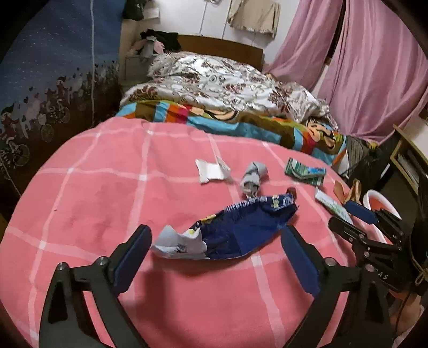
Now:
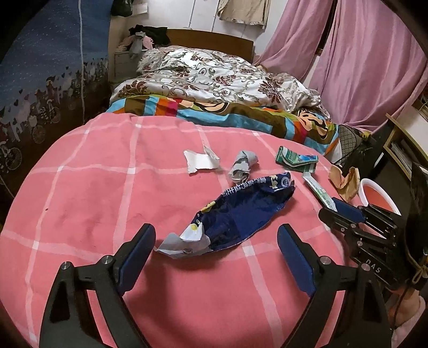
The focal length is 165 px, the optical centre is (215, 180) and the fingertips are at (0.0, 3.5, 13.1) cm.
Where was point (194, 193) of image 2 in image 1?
[205, 203]
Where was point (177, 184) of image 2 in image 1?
[188, 193]
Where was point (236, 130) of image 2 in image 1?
[246, 140]
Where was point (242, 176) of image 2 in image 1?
[252, 188]
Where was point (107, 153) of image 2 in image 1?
[118, 158]
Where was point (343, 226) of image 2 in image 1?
[351, 235]
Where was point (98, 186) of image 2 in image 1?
[108, 190]
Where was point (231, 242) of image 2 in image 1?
[237, 253]
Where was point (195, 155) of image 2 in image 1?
[207, 165]
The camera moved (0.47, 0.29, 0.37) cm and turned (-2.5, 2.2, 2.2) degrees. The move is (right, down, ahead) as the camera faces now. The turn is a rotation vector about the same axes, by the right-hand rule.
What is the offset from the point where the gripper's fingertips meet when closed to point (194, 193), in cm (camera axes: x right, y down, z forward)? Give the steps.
Match in image 1: (205, 203)
Lens distortion: small
Without the rotation = (205, 203) rotated by (2.5, -2.2, -2.2) degrees = (199, 196)
Disparity in x = 199 − 194 = 5 px, too small to triangulate
Estimated depth ≈ 16.4 cm
Right of the camera = (x − centre x) × depth / focal length = (194 − 215) × 16.4 / 165 = -2.1 cm
Down from the camera = (y − centre y) × depth / focal length = (193 − 180) × 16.4 / 165 = 1.3 cm
Offset = (right, down, depth) − fingertips = (-2.1, 1.3, 16.4) − (0.0, 3.5, 13.1) = (-2.1, -2.2, 3.3) cm
Is that point where the fingertips would close? no
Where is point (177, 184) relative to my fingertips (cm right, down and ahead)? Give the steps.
Match in image 1: (188, 193)
Lens distortion: small
Without the rotation = (188, 193) rotated by (2.5, -2.2, -2.2) degrees = (182, 187)
Disparity in x = 182 − 177 = 5 px, too small to triangulate
Estimated depth ≈ 16.8 cm
Right of the camera = (x − centre x) × depth / focal length = (177 − 215) × 16.8 / 165 = -3.9 cm
Down from the camera = (y − centre y) × depth / focal length = (184 − 180) × 16.8 / 165 = 0.4 cm
Offset = (right, down, depth) − fingertips = (-3.9, 0.4, 16.8) − (0.0, 3.5, 13.1) = (-3.9, -3.1, 3.7) cm
Is that point where the fingertips would close? no
